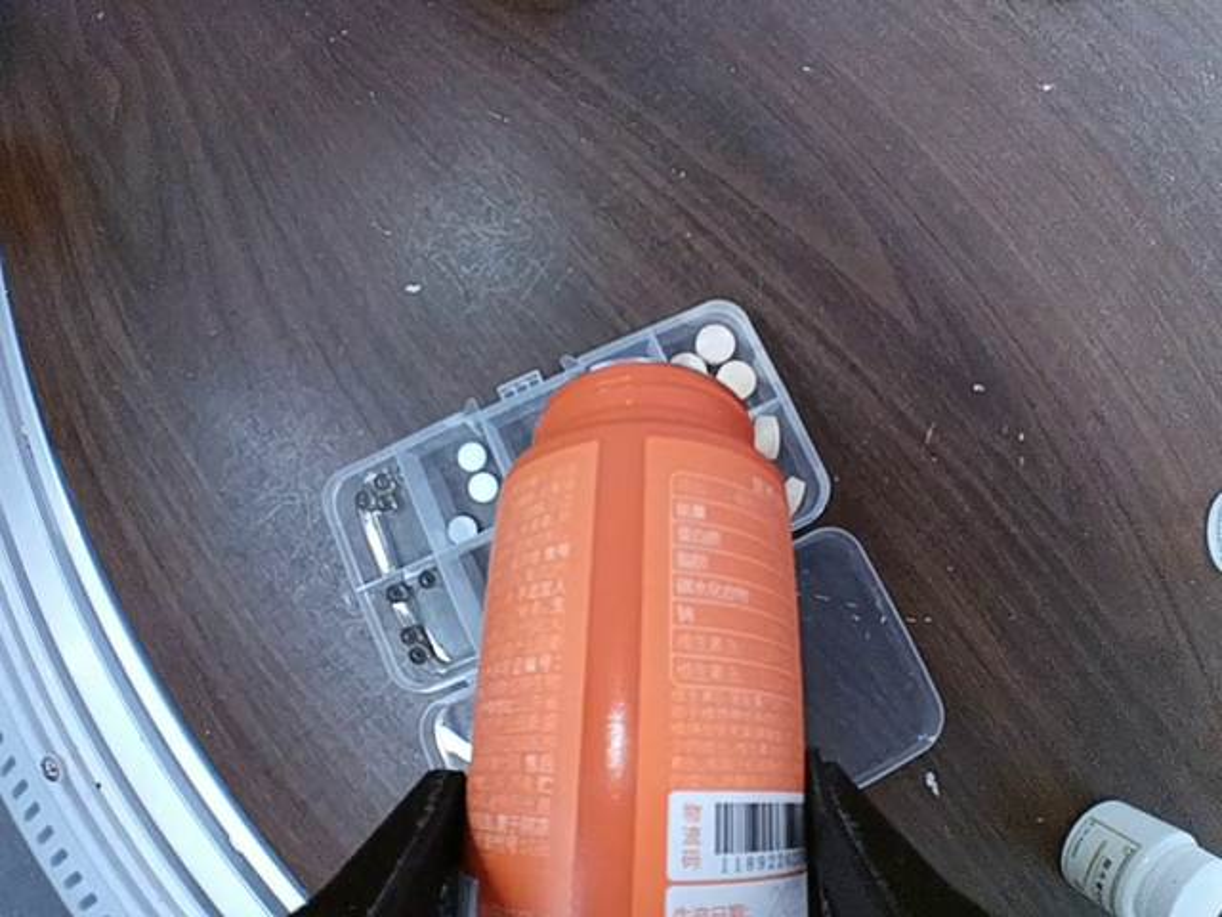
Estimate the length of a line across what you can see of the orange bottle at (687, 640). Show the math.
True size ≈ 4.5 cm
Edges: (485, 640), (799, 640)
Size in the image = 799 − 485 = 314 px
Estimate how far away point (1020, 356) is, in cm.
18.5
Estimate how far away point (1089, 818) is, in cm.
15.5
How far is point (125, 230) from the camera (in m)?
0.201
